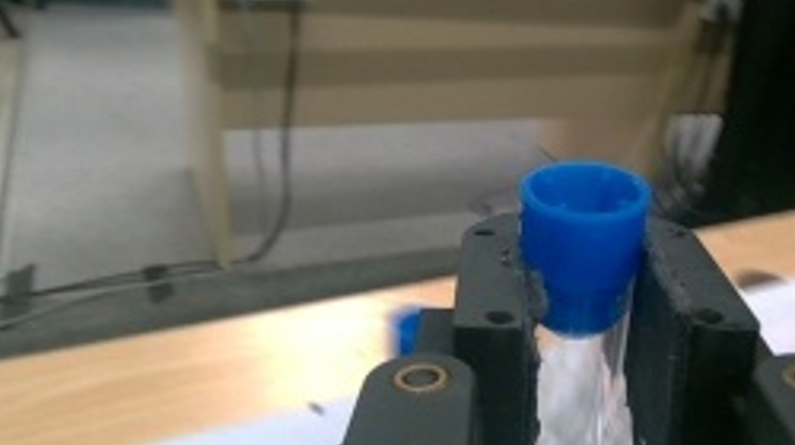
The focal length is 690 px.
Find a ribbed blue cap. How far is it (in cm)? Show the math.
Pixel: (583, 243)
Edge pixels: (523, 249), (640, 249)
Span in pixels = 640 - 523 = 117 px
True span: about 1.7 cm
Distance from the camera = focal length * true span / span in pixels = 690 * 1.7 / 117 = 10.0 cm
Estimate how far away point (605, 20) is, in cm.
172.3
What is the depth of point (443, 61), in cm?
158.7
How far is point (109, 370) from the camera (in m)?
0.350
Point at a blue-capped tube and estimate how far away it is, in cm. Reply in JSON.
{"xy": [580, 328], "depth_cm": 10.1}
